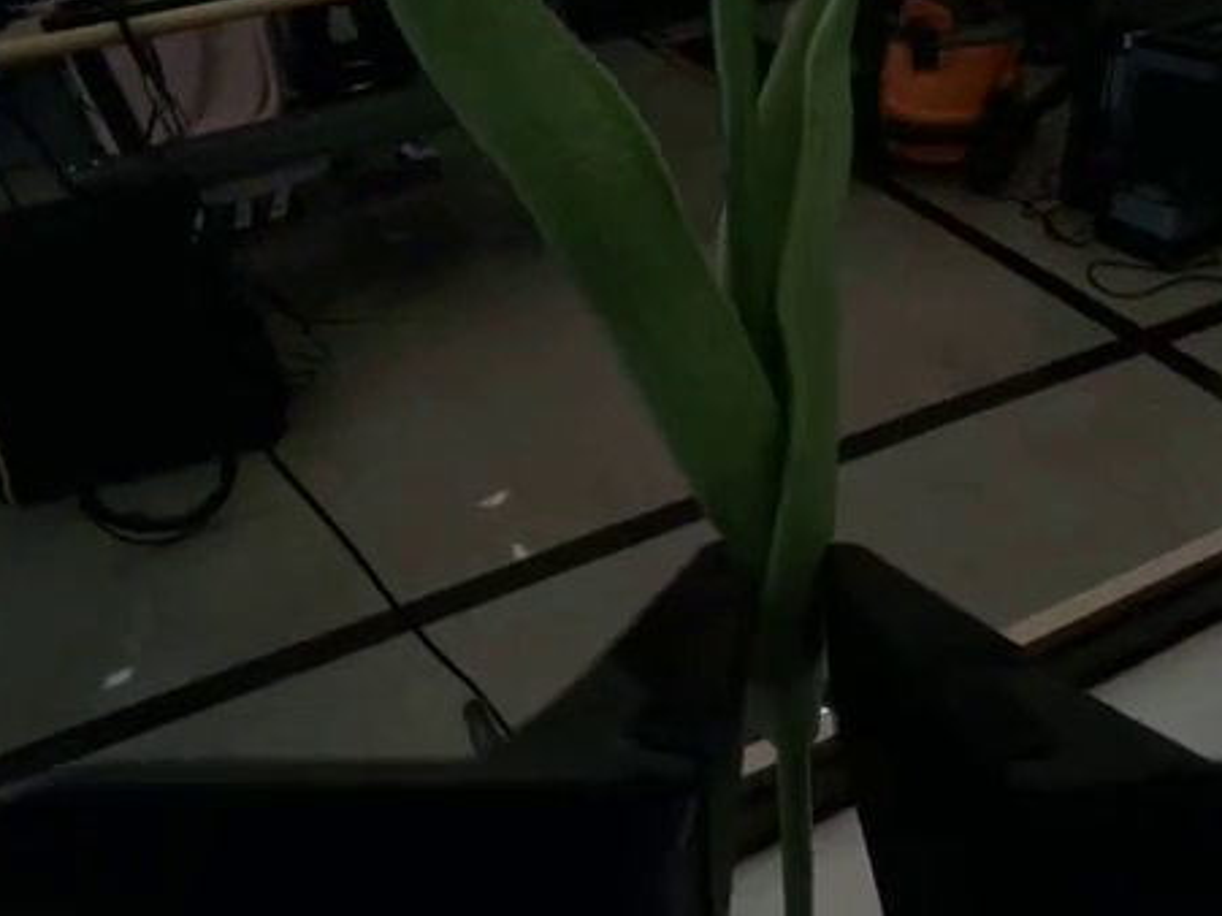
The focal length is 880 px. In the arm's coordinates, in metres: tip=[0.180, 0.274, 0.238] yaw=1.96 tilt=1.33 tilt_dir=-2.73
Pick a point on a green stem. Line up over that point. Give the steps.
Green stem: at (784, 483)
Going straight down, the gripper lands at: (791, 590)
Gap right in the image ~ 0.000 m
Gap up in the image ~ -0.001 m
Image right, in the arm's axes = (cos(yaw), sin(yaw)) = (cos(1.96), sin(1.96)) = (-0.379, 0.925)
Image up, in the arm's axes = (-sin(yaw), cos(yaw)) = (-0.925, -0.379)
Move = gap right * image right + gap up * image up = 0.000 * (-0.379, 0.925) + (-0.001) * (-0.925, -0.379) = (0.001, 0.000) m
New position = tip + move = (0.180, 0.274) + (0.001, 0.000) = (0.181, 0.274) m
Length of the move = sqrt(0.001**2 + 0.000**2) = 0.001 m
Lined up already (within 0.02 m)? 0.001 < 0.02, so yes
